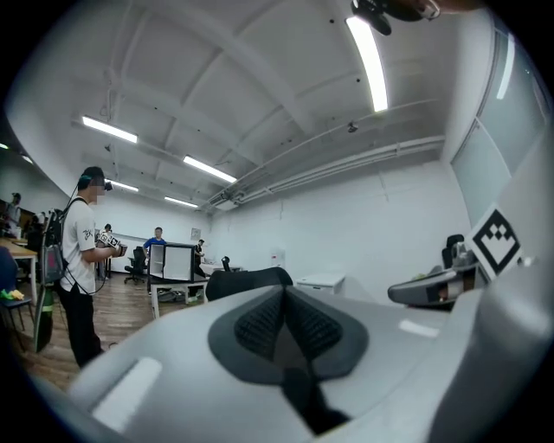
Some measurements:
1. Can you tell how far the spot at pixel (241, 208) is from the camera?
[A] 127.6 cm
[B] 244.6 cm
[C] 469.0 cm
[C]
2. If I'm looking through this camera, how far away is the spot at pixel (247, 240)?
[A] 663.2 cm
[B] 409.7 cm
[B]
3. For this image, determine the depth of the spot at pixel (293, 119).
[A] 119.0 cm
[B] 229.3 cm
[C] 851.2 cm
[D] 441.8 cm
[B]
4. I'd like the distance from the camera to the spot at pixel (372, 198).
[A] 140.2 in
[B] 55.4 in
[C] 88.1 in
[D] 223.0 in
[C]
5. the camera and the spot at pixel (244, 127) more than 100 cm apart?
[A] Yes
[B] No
[A]
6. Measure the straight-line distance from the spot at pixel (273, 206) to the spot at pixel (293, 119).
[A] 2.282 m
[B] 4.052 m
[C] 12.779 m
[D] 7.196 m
[A]
